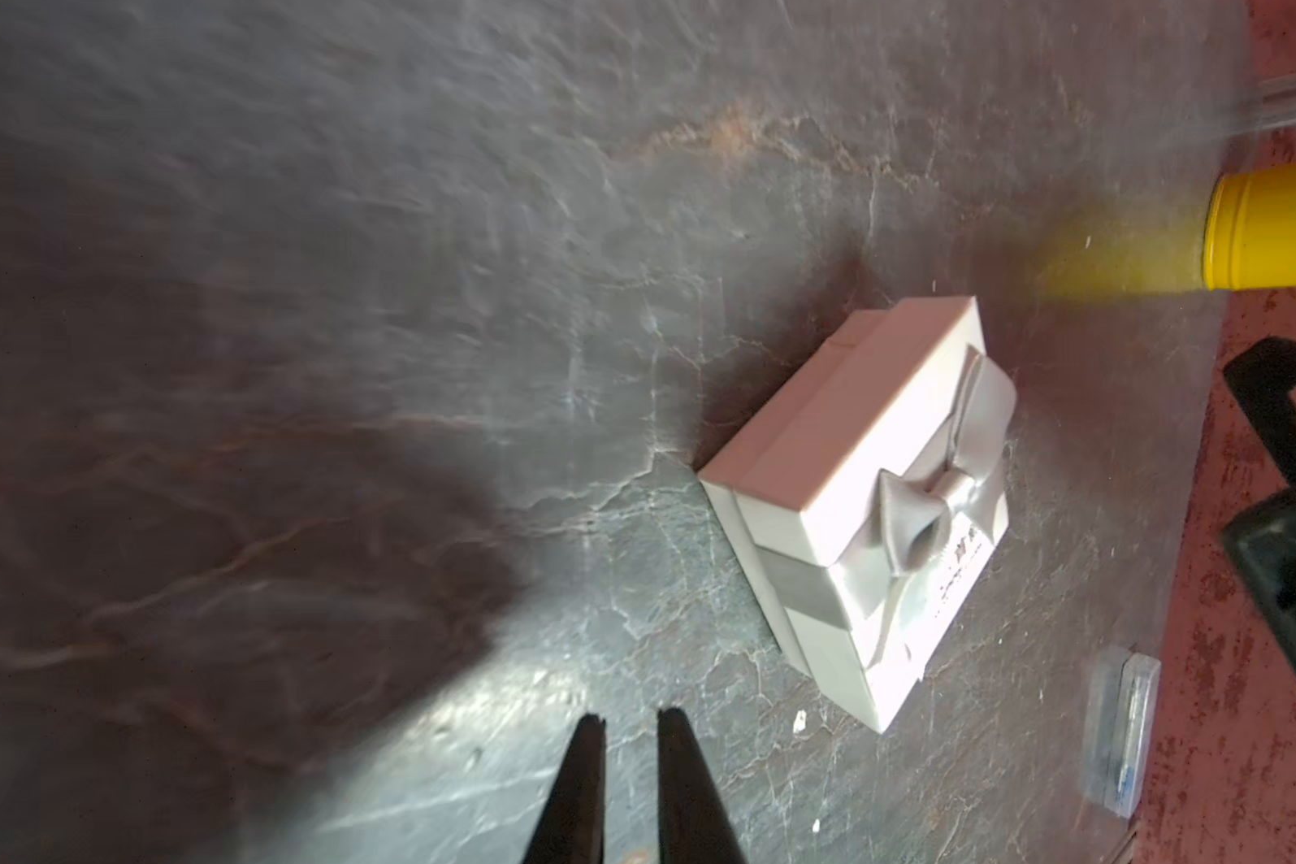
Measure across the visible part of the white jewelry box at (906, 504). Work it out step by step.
Physical span ≈ 7.1 cm
Edges: (783, 386), (979, 574)
Span in pixels = sqrt((979 - 783)^2 + (574 - 386)^2) = 272 px
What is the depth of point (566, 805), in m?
0.07
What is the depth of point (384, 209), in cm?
8.7
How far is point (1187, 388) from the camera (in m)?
0.50
